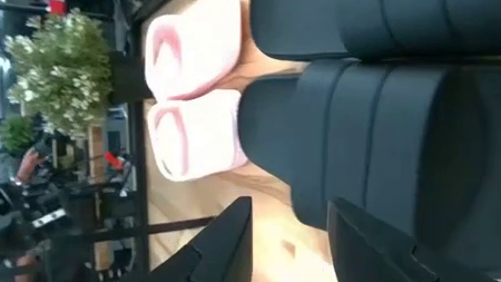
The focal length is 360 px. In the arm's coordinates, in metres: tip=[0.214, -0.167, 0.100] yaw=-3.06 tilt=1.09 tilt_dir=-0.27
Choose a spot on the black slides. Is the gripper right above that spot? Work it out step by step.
Black slides: pixel (433, 152)
Where the gripper would land: (479, 188)
Gap right in the image ≈ -0.005 m
Gap up in the image ≈ 0.015 m
Image right, in the arm's axes = (cos(yaw), sin(yaw)) = (cos(-3.06), sin(-3.06)) = (-0.997, -0.082)
Image up, in the arm's axes = (-sin(yaw), cos(yaw)) = (0.082, -0.997)
Move = gap right × image right + gap up × image up = -0.005 × (-0.997, -0.082) + 0.015 × (0.082, -0.997) = (0.006, -0.015) m
Target = tip + move = (0.214, -0.167) + (0.006, -0.015) = (0.220, -0.182) m
Distance to move = √(0.006² + (-0.015)²) = 0.016 m
Lined up (within 0.02 m)? 0.016 < 0.02, so yes
